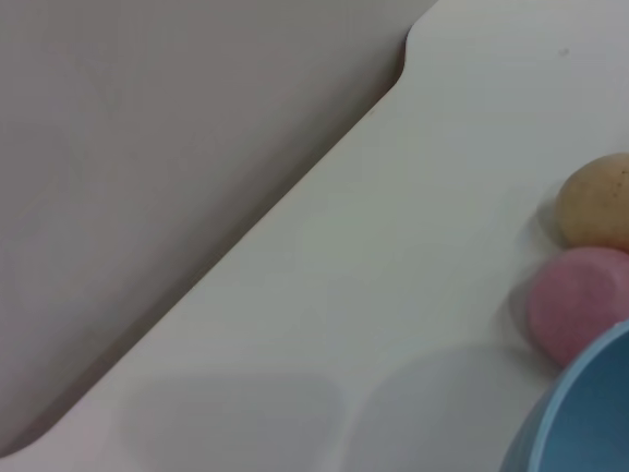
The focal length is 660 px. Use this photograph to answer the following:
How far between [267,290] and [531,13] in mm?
277

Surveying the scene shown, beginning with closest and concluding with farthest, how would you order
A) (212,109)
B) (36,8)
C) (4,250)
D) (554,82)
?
1. (36,8)
2. (4,250)
3. (212,109)
4. (554,82)

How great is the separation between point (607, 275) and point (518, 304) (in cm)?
5.5

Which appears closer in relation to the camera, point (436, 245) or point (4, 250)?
point (4, 250)

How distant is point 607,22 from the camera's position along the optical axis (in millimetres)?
456

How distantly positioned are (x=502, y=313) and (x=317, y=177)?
0.14 m

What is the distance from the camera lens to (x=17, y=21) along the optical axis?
0.755 ft

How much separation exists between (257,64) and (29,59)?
134mm

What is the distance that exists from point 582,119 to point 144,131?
10.43 inches

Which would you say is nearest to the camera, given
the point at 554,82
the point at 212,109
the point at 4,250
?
the point at 4,250

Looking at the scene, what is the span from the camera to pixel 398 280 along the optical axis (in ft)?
1.18

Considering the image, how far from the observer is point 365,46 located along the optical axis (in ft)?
1.42

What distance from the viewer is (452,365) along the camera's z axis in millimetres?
331

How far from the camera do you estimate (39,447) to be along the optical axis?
325 millimetres

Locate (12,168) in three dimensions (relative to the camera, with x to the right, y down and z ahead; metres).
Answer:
(-0.117, -0.026, 0.262)

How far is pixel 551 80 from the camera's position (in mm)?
431

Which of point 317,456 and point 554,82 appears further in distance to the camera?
point 554,82

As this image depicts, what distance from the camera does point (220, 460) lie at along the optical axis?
314mm

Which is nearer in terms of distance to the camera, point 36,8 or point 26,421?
point 36,8

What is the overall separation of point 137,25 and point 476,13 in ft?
0.93

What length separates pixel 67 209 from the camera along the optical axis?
29.8 cm

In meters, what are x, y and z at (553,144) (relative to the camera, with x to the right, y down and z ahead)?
(0.144, -0.055, 0.402)

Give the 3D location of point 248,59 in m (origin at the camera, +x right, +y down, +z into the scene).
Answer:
(-0.034, -0.091, 0.343)
